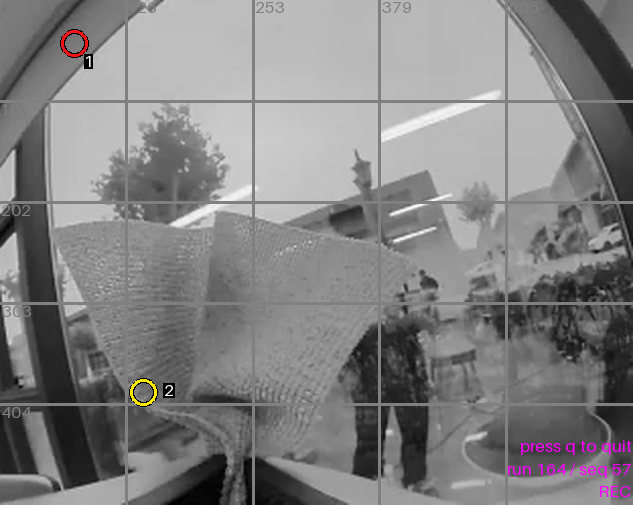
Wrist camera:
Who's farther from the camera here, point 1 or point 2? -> Point 1.
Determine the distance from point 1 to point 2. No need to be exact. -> 128 cm.
